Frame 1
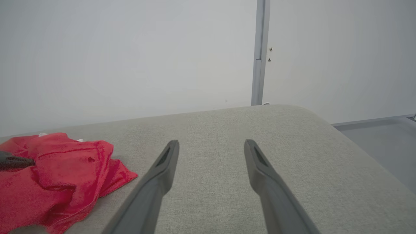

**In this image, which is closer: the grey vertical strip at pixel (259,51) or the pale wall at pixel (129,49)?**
the pale wall

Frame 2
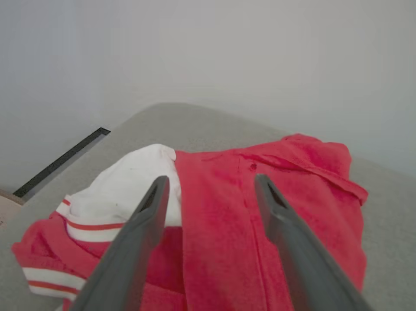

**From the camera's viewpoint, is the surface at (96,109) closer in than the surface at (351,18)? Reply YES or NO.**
NO

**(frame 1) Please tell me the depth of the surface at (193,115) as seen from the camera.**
roughly 44.6 cm

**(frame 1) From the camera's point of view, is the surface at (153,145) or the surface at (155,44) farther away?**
the surface at (155,44)

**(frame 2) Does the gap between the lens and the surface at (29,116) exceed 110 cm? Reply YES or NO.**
NO

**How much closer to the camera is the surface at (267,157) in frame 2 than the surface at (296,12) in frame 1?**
34.9 cm

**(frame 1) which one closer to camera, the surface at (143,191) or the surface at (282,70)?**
the surface at (143,191)

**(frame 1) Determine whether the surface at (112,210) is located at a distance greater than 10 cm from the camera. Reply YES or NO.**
YES

